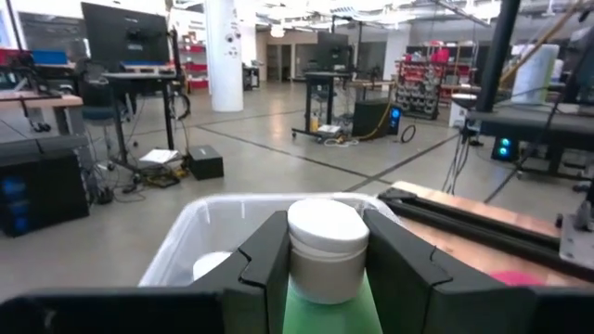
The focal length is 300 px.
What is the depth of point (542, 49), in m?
1.024
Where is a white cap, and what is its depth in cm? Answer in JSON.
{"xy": [327, 225], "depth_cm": 8.9}
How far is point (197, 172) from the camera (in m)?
3.224
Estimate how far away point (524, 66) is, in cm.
106.1
